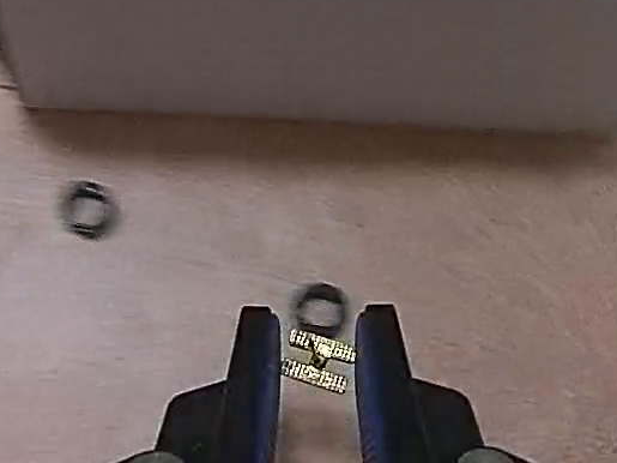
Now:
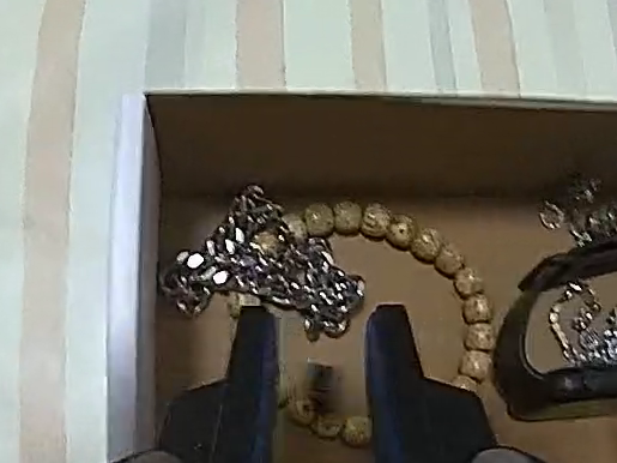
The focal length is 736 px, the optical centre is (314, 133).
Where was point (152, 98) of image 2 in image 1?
out of view
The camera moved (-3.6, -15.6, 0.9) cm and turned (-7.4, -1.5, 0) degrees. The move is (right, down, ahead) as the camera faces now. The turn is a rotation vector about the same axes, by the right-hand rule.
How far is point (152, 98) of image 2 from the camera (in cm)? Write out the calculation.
Match in image 1: out of view, so can't triangulate
Depth by eye ≈ 15.5 cm
